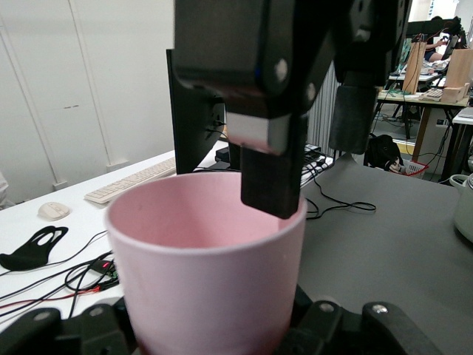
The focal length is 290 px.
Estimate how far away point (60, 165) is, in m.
2.00
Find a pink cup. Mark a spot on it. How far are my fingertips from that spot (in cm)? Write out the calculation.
Where the fingertips would meet: pixel (220, 289), depth: about 16.4 cm
Pink cup: pixel (208, 264), depth: about 7.4 cm
Ahead = object depth - fingertip depth = 7.4 - 16.4 = -9.0 cm
Right of the fingertips: about 0.2 cm
Down from the fingertips: about -4.1 cm
Straight-line distance = sqrt(ahead^2 + right^2 + down^2) = sqrt((-9.0)^2 + 0.2^2 + (-4.1)^2) = 9.9 cm
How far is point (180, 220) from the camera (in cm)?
13.5
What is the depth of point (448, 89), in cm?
209.1
